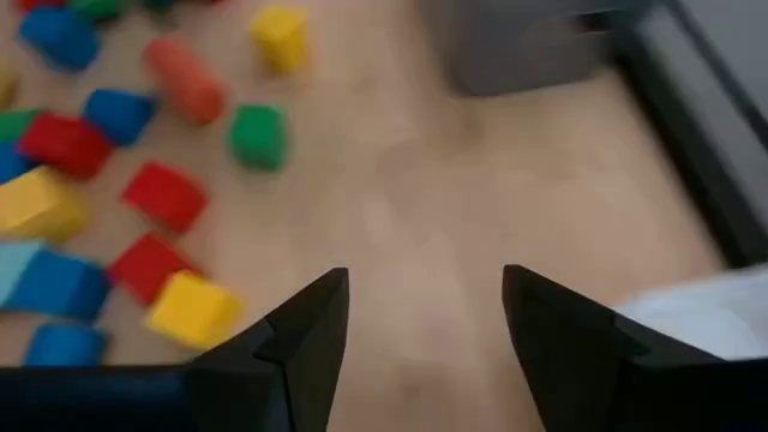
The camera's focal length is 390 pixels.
- What horizontal direction, left or right, takes the yellow cube at x=196, y=311 to the yellow block at x=41, y=205 in this picture? Answer in JSON.
- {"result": "left"}
- Would you say the yellow cube at x=196, y=311 is narrower than 7.7 cm? Answer in JSON.
- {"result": true}
- To get to the yellow cube at x=196, y=311, does the yellow block at x=41, y=205 need to travel up or down in the frame? Answer in JSON.
- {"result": "down"}
